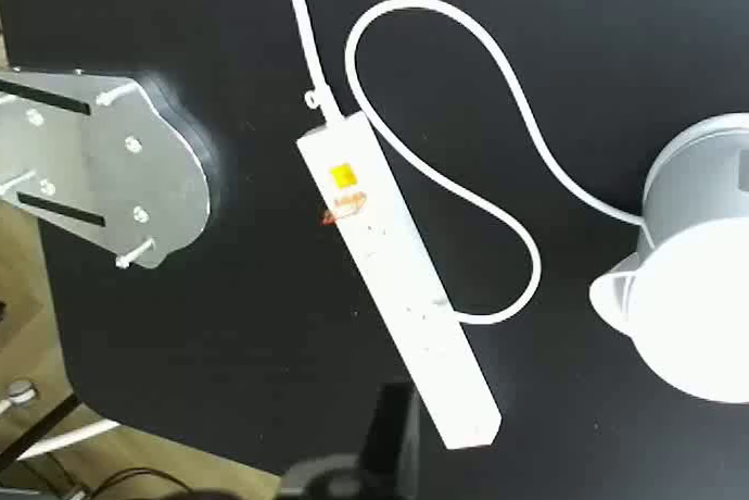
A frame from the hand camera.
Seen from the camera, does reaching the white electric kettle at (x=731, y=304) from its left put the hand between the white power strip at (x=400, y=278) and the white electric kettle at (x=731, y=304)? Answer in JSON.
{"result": "yes"}
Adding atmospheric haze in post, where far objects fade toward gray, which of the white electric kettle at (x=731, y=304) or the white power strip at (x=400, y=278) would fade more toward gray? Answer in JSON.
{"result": "the white power strip"}
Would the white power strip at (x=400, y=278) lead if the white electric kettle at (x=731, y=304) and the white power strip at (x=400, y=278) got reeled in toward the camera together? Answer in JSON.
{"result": "no"}
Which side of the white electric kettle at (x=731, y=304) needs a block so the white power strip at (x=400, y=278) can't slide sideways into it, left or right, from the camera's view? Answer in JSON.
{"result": "left"}
